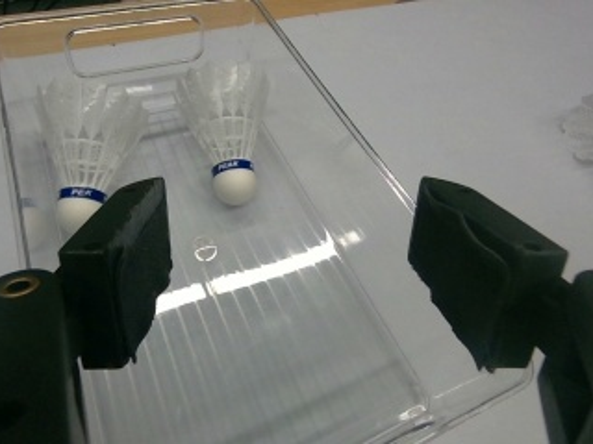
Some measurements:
Input: What distance separates the spot at x=555, y=285 from the camera?
Output: About 7.7 cm
Input: Let me know whether the spot at x=547, y=267 is farther from the camera than 5 cm. True or false?
Output: True
Input: Estimate the camera's range to the spot at x=189, y=71.
Output: About 23.5 cm
Input: Find the depth of the spot at x=210, y=300.
Output: About 21.6 cm
Input: Could you estimate how far the spot at x=414, y=274 is from the camera?
Output: About 25.2 cm
Input: Need depth of the spot at x=82, y=217 from the camera.
Output: About 20.3 cm
